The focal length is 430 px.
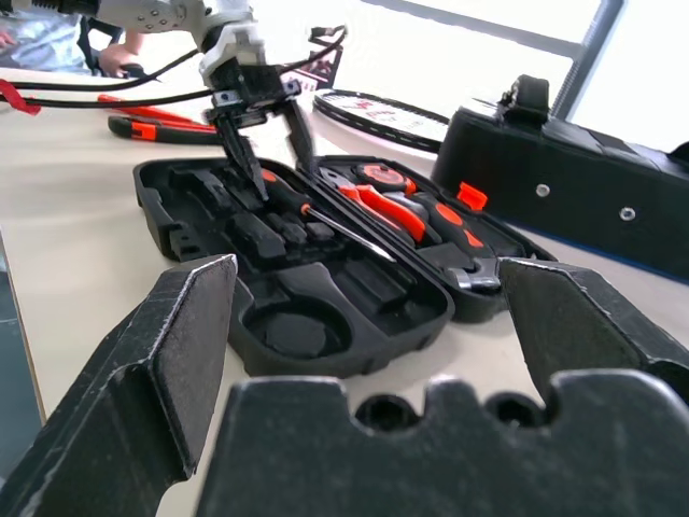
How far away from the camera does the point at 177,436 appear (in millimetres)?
65

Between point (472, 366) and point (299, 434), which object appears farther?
point (472, 366)

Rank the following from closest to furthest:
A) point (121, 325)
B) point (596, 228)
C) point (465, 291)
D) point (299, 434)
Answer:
point (299, 434) < point (121, 325) < point (465, 291) < point (596, 228)

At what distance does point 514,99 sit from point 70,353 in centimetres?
46.6

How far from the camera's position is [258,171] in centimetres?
34.5

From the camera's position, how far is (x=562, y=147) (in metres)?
0.390

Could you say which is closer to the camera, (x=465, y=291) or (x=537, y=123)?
(x=465, y=291)

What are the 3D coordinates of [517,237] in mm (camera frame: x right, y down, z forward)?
(163, -14, 386)

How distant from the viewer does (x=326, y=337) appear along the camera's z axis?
0.242 meters

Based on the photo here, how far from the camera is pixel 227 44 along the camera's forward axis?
315 millimetres

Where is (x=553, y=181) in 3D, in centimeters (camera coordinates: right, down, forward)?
(20.3, -6.7, 39.7)

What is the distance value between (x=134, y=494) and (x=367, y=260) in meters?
0.265

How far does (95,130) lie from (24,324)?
0.292 meters

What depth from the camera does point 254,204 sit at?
338 mm

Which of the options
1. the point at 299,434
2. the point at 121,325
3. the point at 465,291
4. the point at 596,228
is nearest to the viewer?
the point at 299,434

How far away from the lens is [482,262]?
333 mm

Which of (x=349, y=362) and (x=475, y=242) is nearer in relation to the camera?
(x=349, y=362)

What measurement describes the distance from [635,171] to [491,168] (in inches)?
5.07

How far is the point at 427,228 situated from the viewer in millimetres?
358

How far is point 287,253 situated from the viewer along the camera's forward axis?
29.9 cm

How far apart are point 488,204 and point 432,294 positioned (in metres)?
0.171

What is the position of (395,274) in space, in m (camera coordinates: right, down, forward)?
(0.041, 0.015, 0.303)

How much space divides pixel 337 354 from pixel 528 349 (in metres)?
0.137
